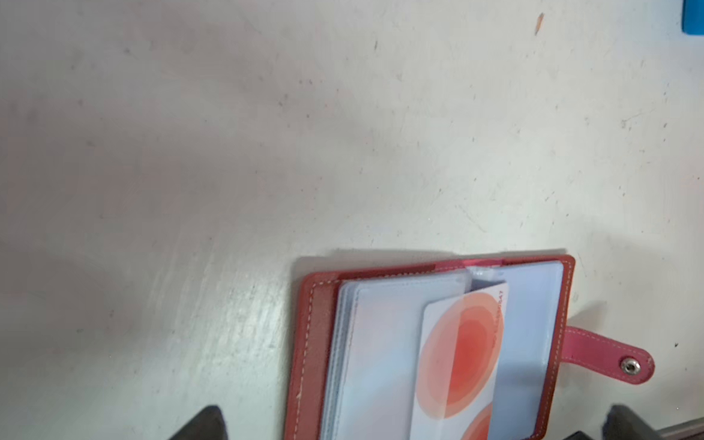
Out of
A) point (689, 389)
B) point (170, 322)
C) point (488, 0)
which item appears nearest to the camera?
point (170, 322)

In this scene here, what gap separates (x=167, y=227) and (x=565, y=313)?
20.0 centimetres

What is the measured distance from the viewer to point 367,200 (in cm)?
14.7

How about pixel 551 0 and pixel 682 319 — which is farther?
pixel 682 319

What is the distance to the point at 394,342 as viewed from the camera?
0.496 ft

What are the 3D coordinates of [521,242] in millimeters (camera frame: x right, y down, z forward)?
(86, 11, 193)

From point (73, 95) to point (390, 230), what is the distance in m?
0.099

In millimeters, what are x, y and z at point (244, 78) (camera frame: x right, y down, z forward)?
(-30, -38, 121)

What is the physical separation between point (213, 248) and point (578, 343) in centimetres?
19.8

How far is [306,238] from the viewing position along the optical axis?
0.140 meters

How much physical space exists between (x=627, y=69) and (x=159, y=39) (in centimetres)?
23.1

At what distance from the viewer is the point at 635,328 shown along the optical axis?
273mm

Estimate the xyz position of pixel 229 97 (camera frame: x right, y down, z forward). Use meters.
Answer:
(-0.034, -0.033, 0.120)

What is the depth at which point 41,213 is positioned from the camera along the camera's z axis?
4.30 inches

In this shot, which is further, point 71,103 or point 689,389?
point 689,389

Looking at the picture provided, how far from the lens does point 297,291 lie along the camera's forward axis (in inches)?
5.60

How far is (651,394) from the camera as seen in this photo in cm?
31.0

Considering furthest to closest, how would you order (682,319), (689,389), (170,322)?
1. (689,389)
2. (682,319)
3. (170,322)

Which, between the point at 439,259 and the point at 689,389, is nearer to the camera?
the point at 439,259

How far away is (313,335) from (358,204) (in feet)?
0.147

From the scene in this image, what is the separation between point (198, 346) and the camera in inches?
5.20

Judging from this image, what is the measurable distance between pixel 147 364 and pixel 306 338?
4.5cm

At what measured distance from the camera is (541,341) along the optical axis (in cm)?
21.0
